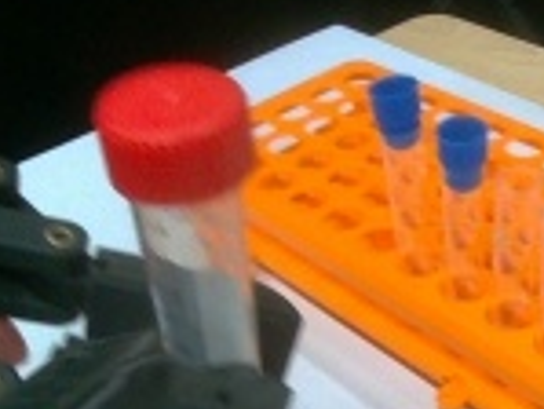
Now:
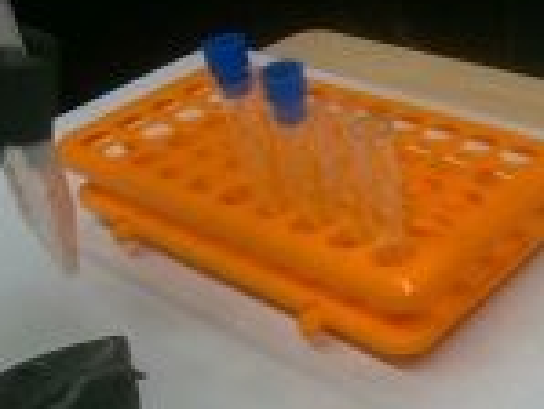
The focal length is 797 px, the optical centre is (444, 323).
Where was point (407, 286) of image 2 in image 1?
out of view
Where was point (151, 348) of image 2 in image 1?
hidden
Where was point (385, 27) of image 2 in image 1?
out of view
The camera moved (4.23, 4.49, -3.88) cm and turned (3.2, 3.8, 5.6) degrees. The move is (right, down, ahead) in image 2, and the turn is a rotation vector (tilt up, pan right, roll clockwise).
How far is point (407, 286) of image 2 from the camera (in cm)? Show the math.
In image 1: out of view, so can't triangulate
Estimated depth ≈ 29.3 cm
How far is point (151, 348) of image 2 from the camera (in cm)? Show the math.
In image 1: hidden, so can't triangulate
Estimated depth ≈ 35.0 cm
